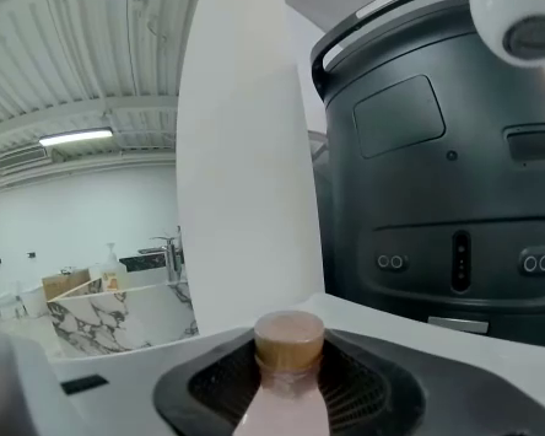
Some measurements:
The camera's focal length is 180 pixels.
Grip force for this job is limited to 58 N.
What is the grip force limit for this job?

The grip force limit is 58 N.

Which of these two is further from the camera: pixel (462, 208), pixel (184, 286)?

pixel (184, 286)

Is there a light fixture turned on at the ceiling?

Yes, it is on.

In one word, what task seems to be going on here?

Grasping

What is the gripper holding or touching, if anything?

Possibly a pale pink bottle.

